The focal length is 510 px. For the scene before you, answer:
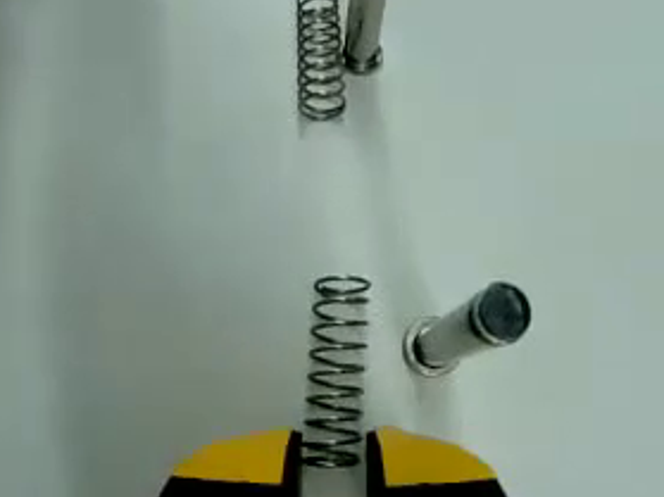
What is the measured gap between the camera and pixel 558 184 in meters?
0.158

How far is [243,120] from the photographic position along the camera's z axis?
161mm

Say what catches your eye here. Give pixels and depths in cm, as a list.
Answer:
- end coils (332, 431): 13.2 cm

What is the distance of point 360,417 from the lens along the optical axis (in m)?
0.134

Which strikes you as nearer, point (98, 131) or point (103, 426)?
point (103, 426)

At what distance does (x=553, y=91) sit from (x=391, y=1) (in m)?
0.073

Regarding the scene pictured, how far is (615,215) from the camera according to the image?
0.510 feet

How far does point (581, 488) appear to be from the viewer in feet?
0.421

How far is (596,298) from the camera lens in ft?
0.481

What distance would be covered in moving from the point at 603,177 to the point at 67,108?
0.197 m

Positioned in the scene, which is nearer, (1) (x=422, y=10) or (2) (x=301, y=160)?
(2) (x=301, y=160)

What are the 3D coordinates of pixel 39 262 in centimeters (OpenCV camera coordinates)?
(-9.5, 0.7, 14.4)

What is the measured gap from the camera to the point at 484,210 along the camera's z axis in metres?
0.154

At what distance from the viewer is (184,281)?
144 millimetres

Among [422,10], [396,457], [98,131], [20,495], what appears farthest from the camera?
[422,10]

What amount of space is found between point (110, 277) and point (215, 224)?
37mm

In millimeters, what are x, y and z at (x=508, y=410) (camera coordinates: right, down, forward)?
(51, 49, 136)

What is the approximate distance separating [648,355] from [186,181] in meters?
0.163
